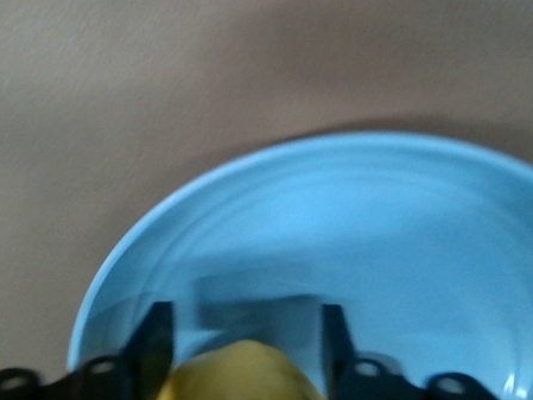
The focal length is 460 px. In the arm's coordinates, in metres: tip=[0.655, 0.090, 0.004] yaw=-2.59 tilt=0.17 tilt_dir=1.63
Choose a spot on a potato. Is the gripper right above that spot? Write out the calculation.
Potato: pixel (234, 397)
Going straight down, the gripper lands at: (249, 328)
Offset right in the image ≈ -0.001 m
Offset up in the image ≈ -0.003 m
Image right, in the arm's axes = (cos(yaw), sin(yaw)) = (cos(-2.59), sin(-2.59)) = (-0.852, -0.524)
Image up, in the arm's axes = (-sin(yaw), cos(yaw)) = (0.524, -0.852)
Move = offset right × image right + offset up × image up = -0.001 × (-0.852, -0.524) + (-0.003) × (0.524, -0.852) = (-0.001, 0.003) m
Goal = tip + move = (0.655, 0.090) + (-0.001, 0.003) = (0.654, 0.093) m
Length of the move = √((-0.001)² + 0.003²) = 0.003 m
Lined up (within 0.02 m)? 0.003 < 0.02, so yes
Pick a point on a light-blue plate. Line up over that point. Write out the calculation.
Light-blue plate: pixel (431, 242)
Going straight down, the gripper lands at: (249, 328)
Offset right in the image ≈ 0.062 m
Offset up in the image ≈ 0.032 m
Image right, in the arm's axes = (cos(yaw), sin(yaw)) = (cos(-2.59), sin(-2.59)) = (-0.852, -0.524)
Image up, in the arm's axes = (-sin(yaw), cos(yaw)) = (0.524, -0.852)
Move = offset right × image right + offset up × image up = 0.062 × (-0.852, -0.524) + 0.032 × (0.524, -0.852) = (-0.036, -0.060) m
Goal = tip + move = (0.655, 0.090) + (-0.036, -0.060) = (0.619, 0.030) m
Length of the move = √((-0.036)² + (-0.060)²) = 0.070 m
Lined up already (within 0.02 m)? 0.070 ≥ 0.02, so no
